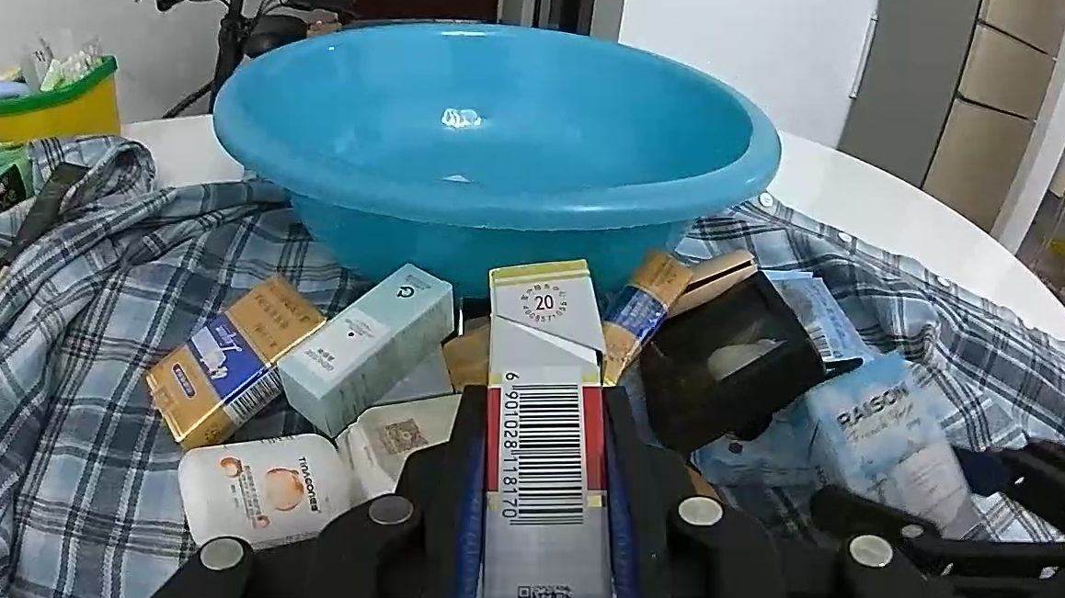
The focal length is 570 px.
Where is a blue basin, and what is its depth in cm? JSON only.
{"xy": [450, 148], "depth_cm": 45.2}
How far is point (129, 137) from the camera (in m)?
0.46
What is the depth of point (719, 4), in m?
1.57
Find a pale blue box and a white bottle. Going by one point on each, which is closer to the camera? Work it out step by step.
Pale blue box: pixel (348, 364), depth ≈ 20.5 cm
White bottle: pixel (260, 492), depth ≈ 16.0 cm
Compare the depths: 16.0 < 20.5
Closer to the camera: white bottle
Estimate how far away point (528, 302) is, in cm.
12.3
